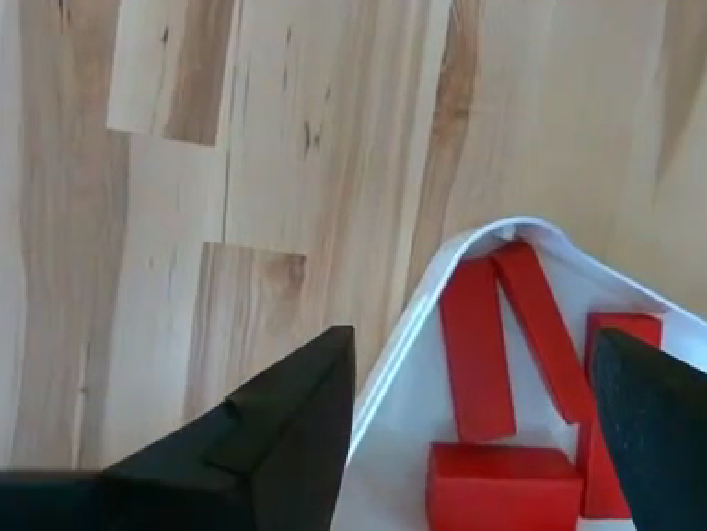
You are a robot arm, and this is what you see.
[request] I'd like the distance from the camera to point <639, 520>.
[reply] about 86 mm
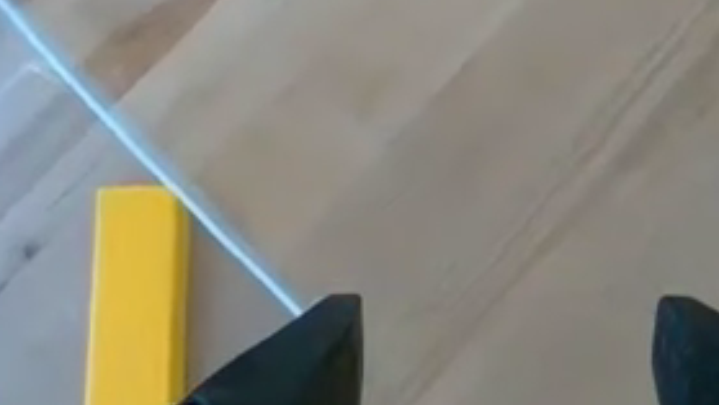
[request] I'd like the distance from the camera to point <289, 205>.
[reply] about 310 mm
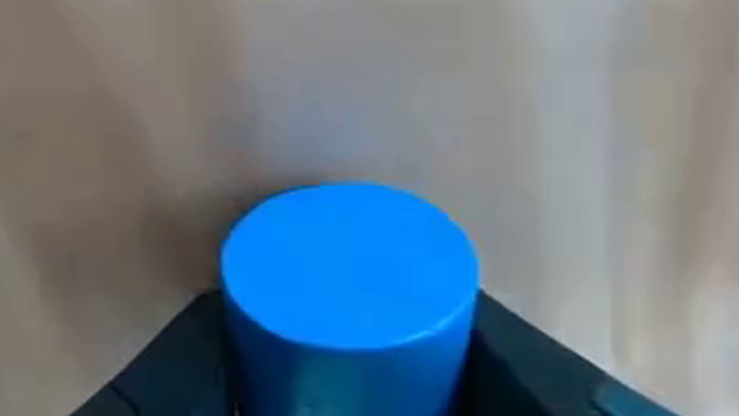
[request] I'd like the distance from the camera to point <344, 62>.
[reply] about 97 mm
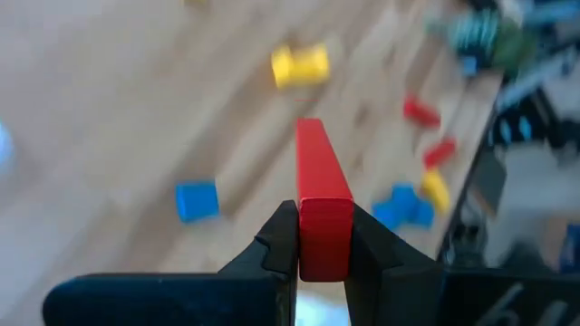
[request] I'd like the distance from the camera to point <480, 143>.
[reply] about 584 mm
